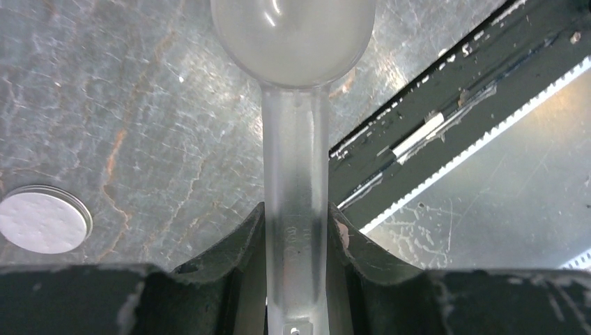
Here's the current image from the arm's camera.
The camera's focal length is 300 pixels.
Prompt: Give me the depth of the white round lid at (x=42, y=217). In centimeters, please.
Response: 31.5 cm.

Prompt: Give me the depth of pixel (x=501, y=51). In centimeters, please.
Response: 32.2 cm.

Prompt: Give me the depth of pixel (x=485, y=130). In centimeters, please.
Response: 36.4 cm.

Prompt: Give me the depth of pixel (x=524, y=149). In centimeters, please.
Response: 38.8 cm.

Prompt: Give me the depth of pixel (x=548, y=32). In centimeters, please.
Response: 32.0 cm.

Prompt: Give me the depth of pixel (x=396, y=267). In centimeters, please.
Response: 7.1 cm.

